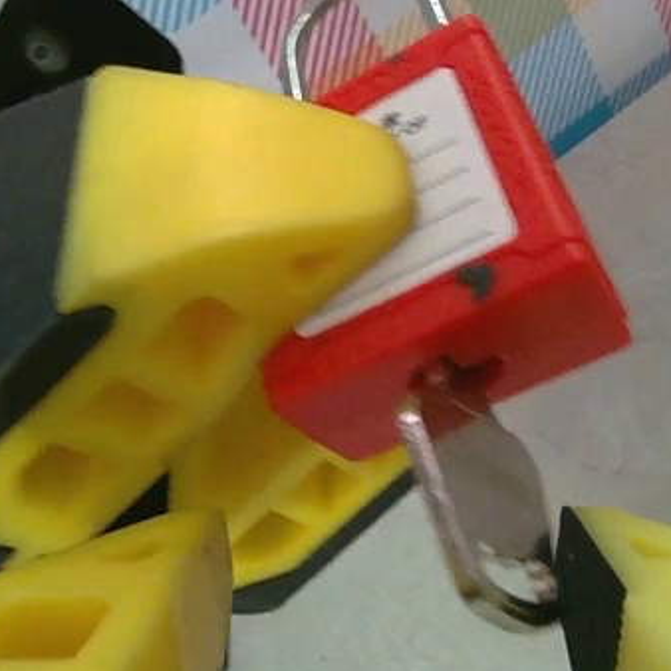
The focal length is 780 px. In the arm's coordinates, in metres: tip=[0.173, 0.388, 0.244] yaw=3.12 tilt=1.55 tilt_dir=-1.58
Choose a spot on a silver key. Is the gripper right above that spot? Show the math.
Silver key: at (475, 501)
Spot straight below the gripper: (394, 549)
Gap right in the image ≈ 0.013 m
Gap up in the image ≈ -0.005 m (measured parallel to the ground, though from here the point appears above the landing spot)
Image right, in the arm's axes = (cos(yaw), sin(yaw)) = (cos(3.12), sin(3.12)) = (-1.000, 0.022)
Image up, in the arm's axes = (-sin(yaw), cos(yaw)) = (-0.022, -1.000)
Move = gap right · image right + gap up · image up = 0.013 · (-1.000, 0.022) + (-0.005) · (-0.022, -1.000) = (-0.013, 0.005) m
New position = tip + move = (0.173, 0.388) + (-0.013, 0.005) = (0.160, 0.393) m
Length of the move = √((-0.013)² + 0.005²) = 0.014 m
Lined up (within 0.02 m)? 0.014 < 0.02, so yes
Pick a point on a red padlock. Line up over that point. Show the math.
Red padlock: at (451, 272)
Spot straight below the gripper: (394, 549)
Gap right in the image ≈ 0.022 m
Gap up in the image ≈ 0.007 m
Image right, in the arm's axes = (cos(yaw), sin(yaw)) = (cos(3.12), sin(3.12)) = (-1.000, 0.022)
Image up, in the arm's axes = (-sin(yaw), cos(yaw)) = (-0.022, -1.000)
Move = gap right · image right + gap up · image up = 0.022 · (-1.000, 0.022) + 0.007 · (-0.022, -1.000) = (-0.022, -0.007) m
New position = tip + move = (0.173, 0.388) + (-0.022, -0.007) = (0.151, 0.381) m
Length of the move = √((-0.022)² + (-0.007)²) = 0.023 m
Lined up already (within 0.02 m)? 0.023 ≥ 0.02, so no
